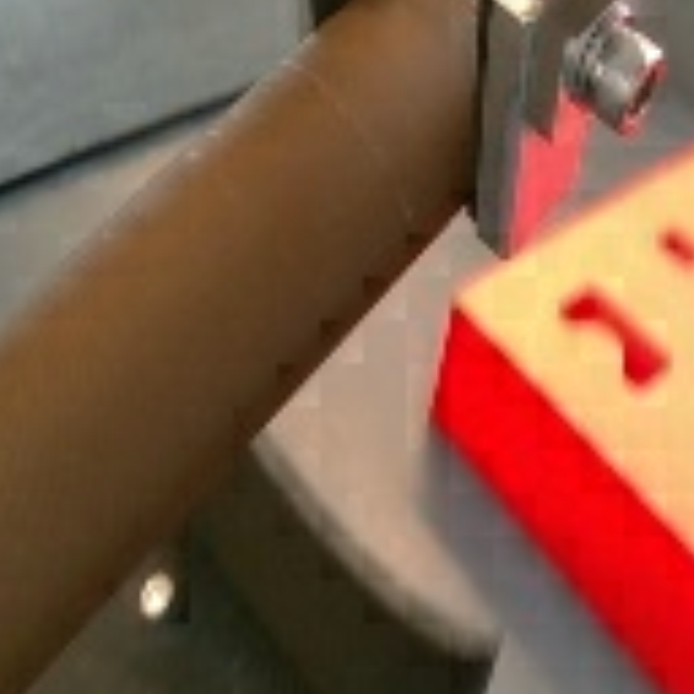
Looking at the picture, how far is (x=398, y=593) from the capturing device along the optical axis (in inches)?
9.03

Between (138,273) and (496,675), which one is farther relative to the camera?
(496,675)

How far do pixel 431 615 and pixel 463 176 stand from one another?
111 millimetres

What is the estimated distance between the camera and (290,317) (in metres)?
0.124

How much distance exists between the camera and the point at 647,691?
0.294 metres

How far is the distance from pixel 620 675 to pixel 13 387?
24.3 cm

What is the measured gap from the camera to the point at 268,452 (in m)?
0.253

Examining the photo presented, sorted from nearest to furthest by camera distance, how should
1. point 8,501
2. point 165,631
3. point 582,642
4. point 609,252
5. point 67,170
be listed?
point 8,501 → point 165,631 → point 582,642 → point 609,252 → point 67,170

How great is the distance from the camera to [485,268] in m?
0.422

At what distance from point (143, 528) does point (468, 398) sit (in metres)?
0.223

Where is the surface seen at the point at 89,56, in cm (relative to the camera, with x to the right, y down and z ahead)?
(-12.9, -11.0, 42.5)

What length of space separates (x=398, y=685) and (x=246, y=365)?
133 millimetres

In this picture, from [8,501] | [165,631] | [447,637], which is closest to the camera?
[8,501]

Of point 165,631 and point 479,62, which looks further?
point 165,631

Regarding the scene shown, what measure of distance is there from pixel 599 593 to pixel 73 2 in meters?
0.323

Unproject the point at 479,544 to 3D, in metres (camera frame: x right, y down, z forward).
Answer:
(0.050, 0.056, 0.321)

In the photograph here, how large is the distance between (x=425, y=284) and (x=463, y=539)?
115 millimetres

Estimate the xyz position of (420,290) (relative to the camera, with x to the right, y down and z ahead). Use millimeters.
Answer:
(35, -21, 404)

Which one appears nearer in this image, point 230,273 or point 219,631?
point 230,273

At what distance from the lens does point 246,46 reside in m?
0.480

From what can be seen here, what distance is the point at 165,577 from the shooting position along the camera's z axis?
28.6 centimetres

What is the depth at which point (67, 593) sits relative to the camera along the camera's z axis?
11.9 cm

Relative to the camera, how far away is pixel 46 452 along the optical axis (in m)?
0.115
